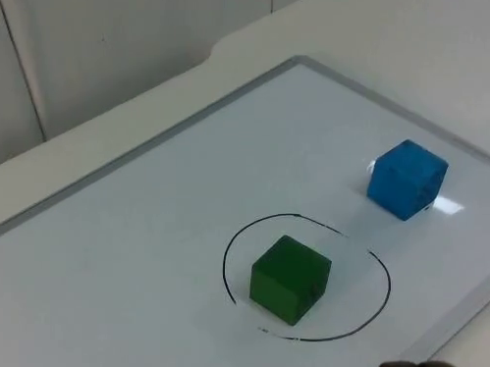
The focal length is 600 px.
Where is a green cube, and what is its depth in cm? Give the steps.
Location: (290, 280)
Opposite edges: (268, 308), (309, 248)
Apparent size = √((309 - 268)² + (308 - 248)²) = 73 px
Real size ≈ 6.5 cm
Depth = focal length · real size / apparent size = 600 · 6.5 / 73 = 53.4 cm
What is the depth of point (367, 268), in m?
0.568
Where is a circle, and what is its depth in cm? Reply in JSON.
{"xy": [378, 307], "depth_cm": 53.9}
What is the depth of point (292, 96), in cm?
75.4
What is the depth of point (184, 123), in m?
0.734
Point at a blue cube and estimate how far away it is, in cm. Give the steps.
Location: (408, 179)
Opposite edges: (385, 210), (424, 147)
Apparent size = √((424 - 385)² + (210 - 147)²) = 74 px
Real size ≈ 7.2 cm
Depth = focal length · real size / apparent size = 600 · 7.2 / 74 = 58.4 cm
